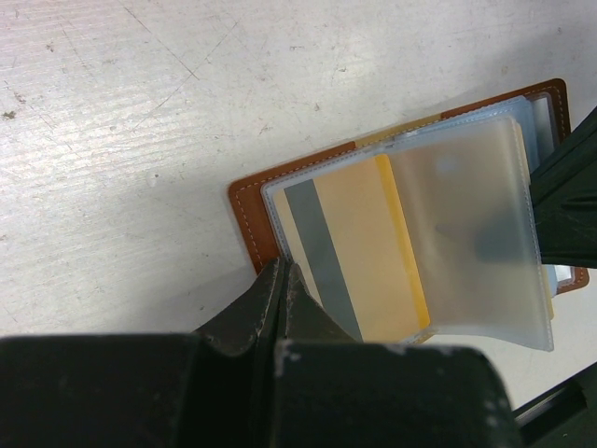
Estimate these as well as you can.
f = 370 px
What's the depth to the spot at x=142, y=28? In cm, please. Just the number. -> 12.7
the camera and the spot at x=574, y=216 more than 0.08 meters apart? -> Yes
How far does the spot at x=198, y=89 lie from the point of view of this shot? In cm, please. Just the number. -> 13.6
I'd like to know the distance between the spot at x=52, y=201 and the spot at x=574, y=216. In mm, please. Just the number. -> 182
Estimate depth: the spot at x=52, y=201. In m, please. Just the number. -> 0.124
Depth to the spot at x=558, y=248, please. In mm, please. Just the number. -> 134
